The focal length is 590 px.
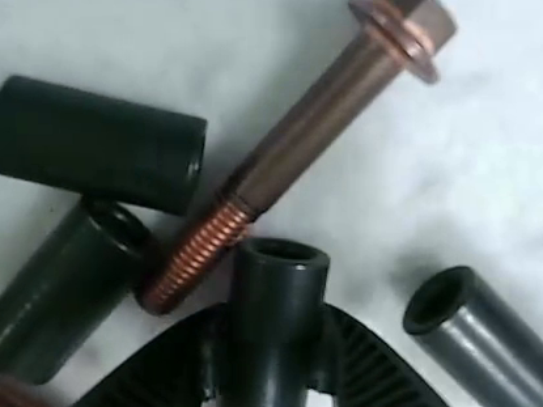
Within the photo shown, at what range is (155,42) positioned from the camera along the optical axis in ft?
0.335

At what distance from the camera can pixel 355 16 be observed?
0.100 m

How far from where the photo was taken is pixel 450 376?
11.1 centimetres

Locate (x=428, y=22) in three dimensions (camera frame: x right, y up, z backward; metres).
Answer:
(0.024, 0.028, -0.094)

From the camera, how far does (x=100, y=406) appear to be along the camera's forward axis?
94 millimetres

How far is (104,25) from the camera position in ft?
0.334

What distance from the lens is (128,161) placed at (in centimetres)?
9.1

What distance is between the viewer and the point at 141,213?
0.360 ft

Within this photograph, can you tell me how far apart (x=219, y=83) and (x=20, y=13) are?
3.5 cm

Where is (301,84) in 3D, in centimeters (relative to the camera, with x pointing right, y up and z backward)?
(0.5, 2.1, -10.3)

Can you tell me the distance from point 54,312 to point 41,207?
2.2 centimetres

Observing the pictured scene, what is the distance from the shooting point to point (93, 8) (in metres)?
0.101

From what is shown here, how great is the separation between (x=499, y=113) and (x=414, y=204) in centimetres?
2.1

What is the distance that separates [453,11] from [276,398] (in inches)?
2.91

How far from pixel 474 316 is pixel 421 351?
20mm

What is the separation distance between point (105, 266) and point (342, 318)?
46 millimetres

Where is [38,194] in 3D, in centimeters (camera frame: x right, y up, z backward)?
(-4.2, 0.2, -10.8)

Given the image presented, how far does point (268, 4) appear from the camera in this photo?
10.0 centimetres
